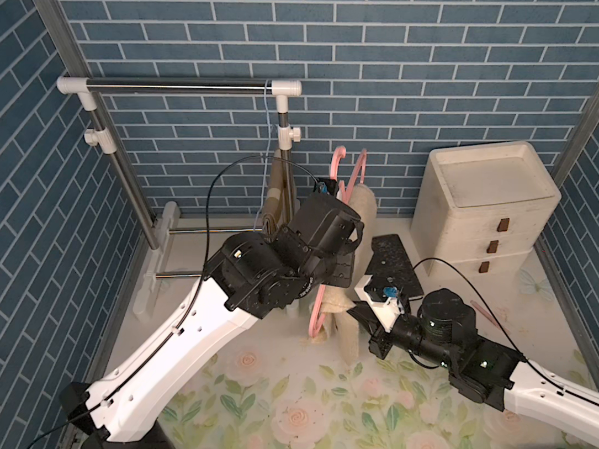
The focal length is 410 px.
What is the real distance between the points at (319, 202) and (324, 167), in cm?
72.3
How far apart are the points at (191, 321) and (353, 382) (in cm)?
58.2
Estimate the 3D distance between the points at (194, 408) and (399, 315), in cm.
50.7
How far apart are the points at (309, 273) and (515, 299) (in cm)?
78.2
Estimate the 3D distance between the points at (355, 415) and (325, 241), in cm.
54.3
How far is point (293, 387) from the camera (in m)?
0.901
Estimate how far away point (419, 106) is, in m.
0.993
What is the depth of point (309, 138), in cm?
106.6
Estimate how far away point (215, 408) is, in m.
0.868
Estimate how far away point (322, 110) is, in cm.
100.1
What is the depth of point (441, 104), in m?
0.990
